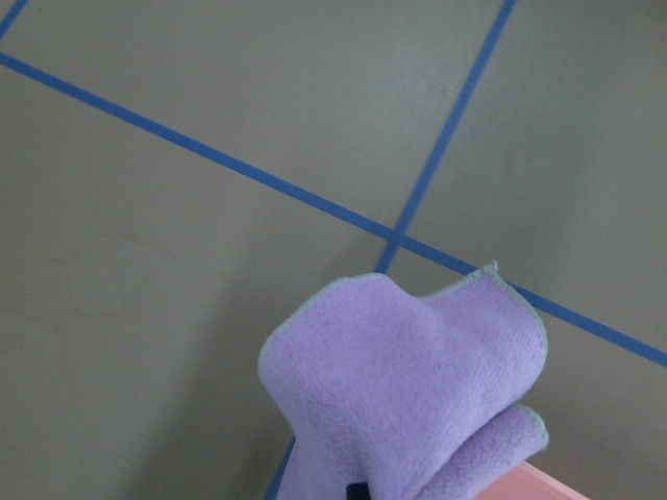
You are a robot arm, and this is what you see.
The distance separating the spot at pixel column 373, row 55 and the pink bin at column 543, row 483 is roughly 0.347 m.
The distance separating the spot at pixel column 390, row 105 and the spot at pixel column 131, row 150 is roughly 0.220 m.
The distance separating the spot at pixel column 280, row 429 and the spot at pixel column 213, row 209 is roughly 0.180 m.
The distance separating the spot at pixel column 232, row 296 and the spot at pixel column 385, row 390 is roughly 0.192 m.
